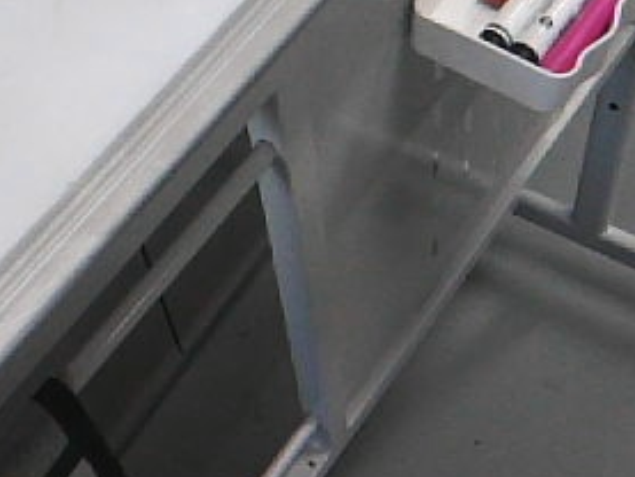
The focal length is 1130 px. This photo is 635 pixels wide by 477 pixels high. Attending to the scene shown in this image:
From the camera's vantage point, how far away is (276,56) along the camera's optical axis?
1.168 feet

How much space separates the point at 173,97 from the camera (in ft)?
1.097

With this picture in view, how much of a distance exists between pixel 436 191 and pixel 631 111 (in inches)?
15.37

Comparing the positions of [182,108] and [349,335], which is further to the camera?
[349,335]

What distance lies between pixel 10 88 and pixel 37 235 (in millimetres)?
40

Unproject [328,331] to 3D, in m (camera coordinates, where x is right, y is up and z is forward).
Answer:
(0.006, -0.051, 0.622)

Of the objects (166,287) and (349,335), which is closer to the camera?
(166,287)

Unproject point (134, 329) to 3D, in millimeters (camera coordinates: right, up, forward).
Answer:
(-72, -36, 439)

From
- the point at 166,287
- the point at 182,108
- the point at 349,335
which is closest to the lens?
the point at 182,108

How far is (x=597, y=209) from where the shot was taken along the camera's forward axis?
116.1 cm

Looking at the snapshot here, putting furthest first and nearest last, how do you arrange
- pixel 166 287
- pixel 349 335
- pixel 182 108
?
pixel 349 335 → pixel 166 287 → pixel 182 108

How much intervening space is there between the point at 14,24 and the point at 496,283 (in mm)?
992

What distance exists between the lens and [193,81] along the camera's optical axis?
33.9cm

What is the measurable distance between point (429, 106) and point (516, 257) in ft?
2.188

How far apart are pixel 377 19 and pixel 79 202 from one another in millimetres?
233

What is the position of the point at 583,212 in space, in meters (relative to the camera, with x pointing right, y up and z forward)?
(0.269, 0.026, 1.175)

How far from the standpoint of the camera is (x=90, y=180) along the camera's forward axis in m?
0.318

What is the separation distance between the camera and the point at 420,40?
0.544 m

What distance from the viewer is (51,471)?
0.417 m

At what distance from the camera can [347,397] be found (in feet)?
2.326

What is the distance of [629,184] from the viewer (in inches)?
51.58

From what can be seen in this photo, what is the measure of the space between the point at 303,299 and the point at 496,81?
0.141 metres
